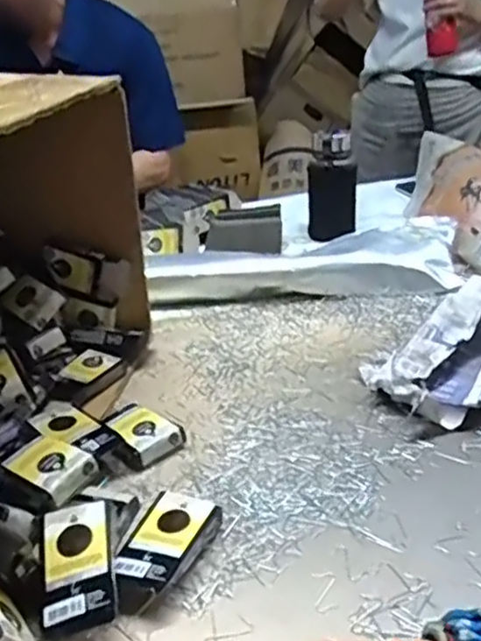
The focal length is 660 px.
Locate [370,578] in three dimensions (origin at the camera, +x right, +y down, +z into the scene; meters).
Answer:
(0.095, 0.190, 0.471)

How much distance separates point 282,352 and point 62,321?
269mm

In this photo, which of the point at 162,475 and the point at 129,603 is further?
the point at 162,475

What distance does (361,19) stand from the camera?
232.0cm

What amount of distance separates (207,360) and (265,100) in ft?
7.298

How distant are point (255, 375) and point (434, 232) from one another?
0.401m

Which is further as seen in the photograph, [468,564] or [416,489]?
[416,489]

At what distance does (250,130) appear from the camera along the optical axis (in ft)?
8.084

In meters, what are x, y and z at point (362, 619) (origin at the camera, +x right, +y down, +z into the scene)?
(0.084, 0.207, 0.441)

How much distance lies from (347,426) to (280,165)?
203.6 centimetres

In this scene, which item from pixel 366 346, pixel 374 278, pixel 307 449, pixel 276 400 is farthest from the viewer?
pixel 374 278

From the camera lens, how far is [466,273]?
3.136ft

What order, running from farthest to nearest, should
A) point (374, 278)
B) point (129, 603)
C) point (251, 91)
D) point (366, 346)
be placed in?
1. point (251, 91)
2. point (374, 278)
3. point (366, 346)
4. point (129, 603)

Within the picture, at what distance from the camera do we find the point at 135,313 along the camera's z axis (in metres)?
0.834

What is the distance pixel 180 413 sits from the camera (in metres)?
0.694

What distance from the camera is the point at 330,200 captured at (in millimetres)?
1152

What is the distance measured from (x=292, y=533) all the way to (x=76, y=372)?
0.319 meters

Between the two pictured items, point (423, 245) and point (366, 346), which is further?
point (423, 245)

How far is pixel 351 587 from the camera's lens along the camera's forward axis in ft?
1.533

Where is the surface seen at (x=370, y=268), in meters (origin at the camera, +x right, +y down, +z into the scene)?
(0.178, -0.070, 0.910)

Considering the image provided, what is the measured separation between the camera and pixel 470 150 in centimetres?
105.3

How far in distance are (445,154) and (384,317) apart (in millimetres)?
370

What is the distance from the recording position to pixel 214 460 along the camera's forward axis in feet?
2.023
